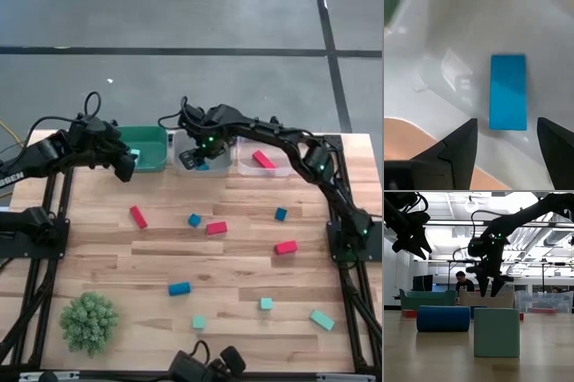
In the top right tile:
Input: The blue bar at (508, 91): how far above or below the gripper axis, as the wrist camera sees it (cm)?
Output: 1.1 centimetres up
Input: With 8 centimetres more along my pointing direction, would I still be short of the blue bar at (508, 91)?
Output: no
